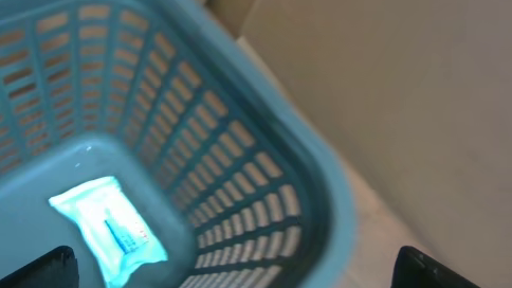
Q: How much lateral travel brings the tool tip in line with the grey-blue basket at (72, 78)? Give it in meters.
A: left 0.162 meters
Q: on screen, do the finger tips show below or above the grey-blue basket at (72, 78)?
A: below
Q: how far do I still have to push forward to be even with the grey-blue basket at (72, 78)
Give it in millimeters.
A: ~275 millimeters
